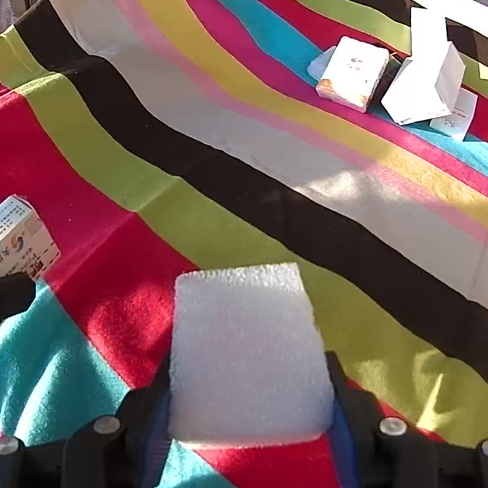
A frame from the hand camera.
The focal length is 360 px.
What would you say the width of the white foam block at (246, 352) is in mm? 47 millimeters
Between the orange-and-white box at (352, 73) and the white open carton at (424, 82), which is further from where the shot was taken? The orange-and-white box
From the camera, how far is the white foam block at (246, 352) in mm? 103 millimeters
